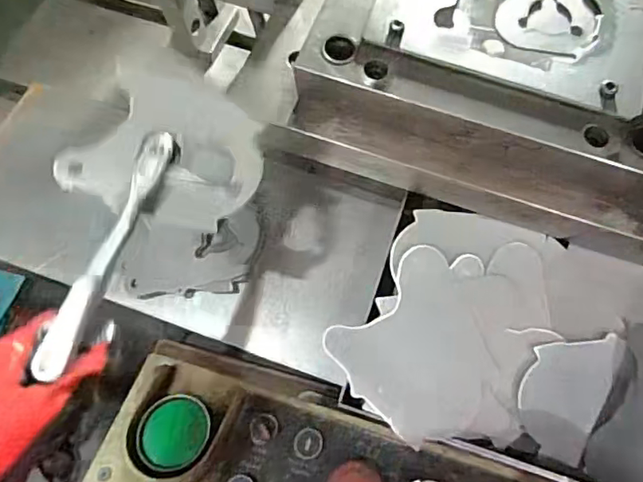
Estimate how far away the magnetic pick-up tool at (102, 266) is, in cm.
35.8
